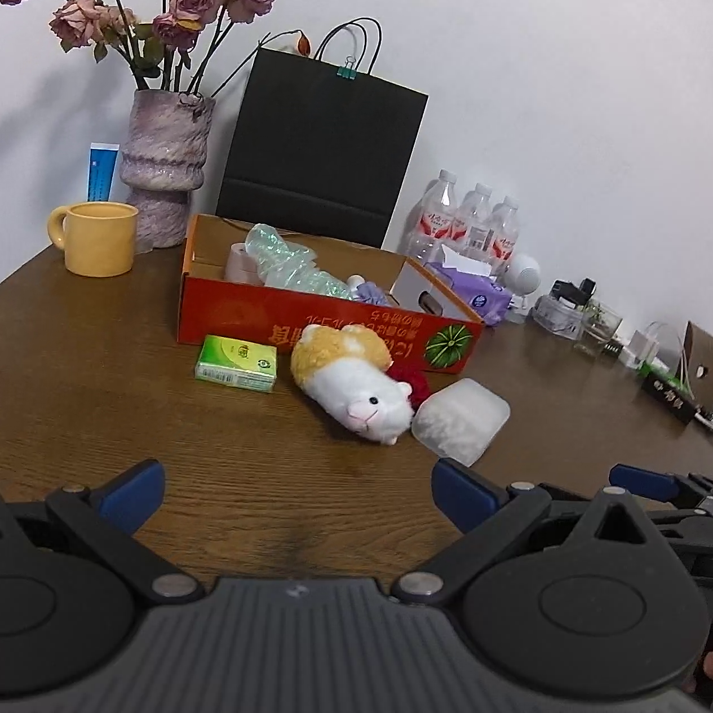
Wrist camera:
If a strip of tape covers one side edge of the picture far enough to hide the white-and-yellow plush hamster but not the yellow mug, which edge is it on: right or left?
Right
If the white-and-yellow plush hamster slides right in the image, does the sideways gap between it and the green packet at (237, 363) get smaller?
No
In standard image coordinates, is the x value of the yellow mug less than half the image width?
Yes
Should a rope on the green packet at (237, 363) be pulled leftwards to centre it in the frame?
No
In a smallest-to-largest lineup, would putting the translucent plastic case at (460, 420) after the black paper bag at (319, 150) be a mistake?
Yes
